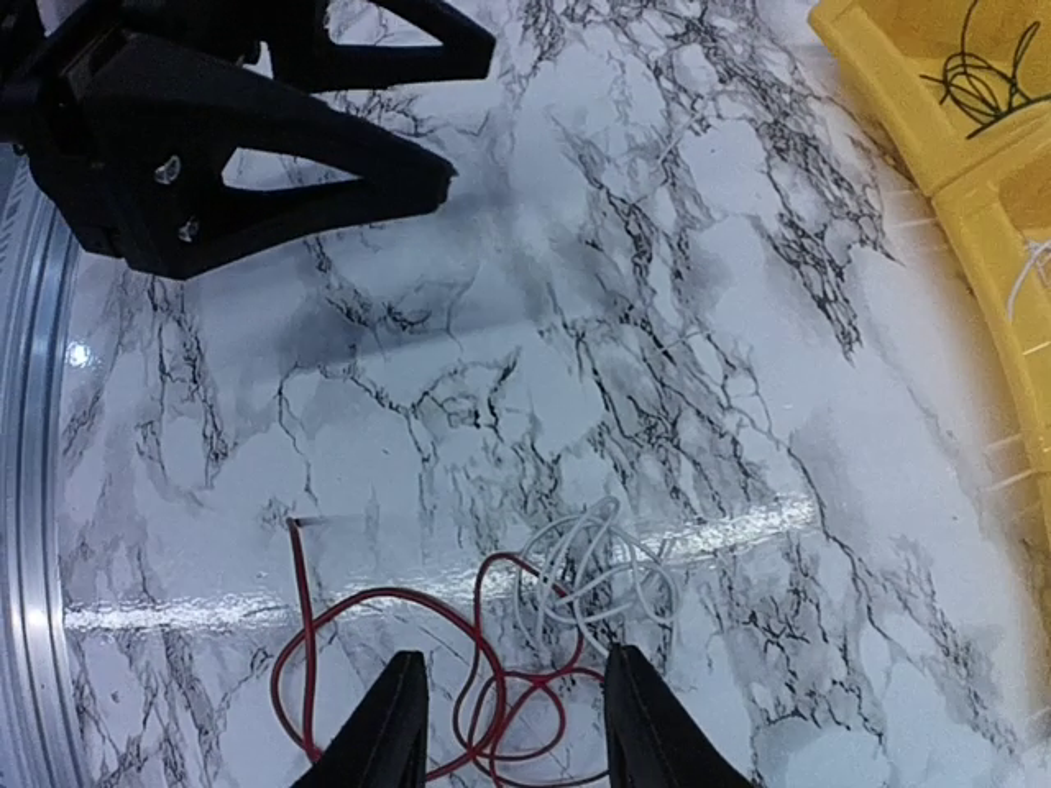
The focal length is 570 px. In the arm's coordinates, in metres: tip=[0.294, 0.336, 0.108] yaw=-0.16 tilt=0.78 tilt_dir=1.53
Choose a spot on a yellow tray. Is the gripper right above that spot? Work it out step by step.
Yellow tray: pixel (884, 41)
Spot straight below the gripper: (548, 624)
Offset right in the picture ~ 0.169 m
Offset up in the picture ~ 0.231 m
Picture right, in the arm's axes = (cos(yaw), sin(yaw)) = (cos(-0.16), sin(-0.16)) = (0.987, -0.159)
Picture up, in the arm's axes = (-sin(yaw), cos(yaw)) = (0.159, 0.987)
Move = offset right * picture right + offset up * picture up = 0.169 * (0.987, -0.159) + 0.231 * (0.159, 0.987) = (0.204, 0.201) m
Goal = tip + move = (0.294, 0.336) + (0.204, 0.201) = (0.498, 0.537) m
Distance to move = sqrt(0.204**2 + 0.201**2) = 0.286 m
Lined up (within 0.02 m)? 0.286 >= 0.02, so no
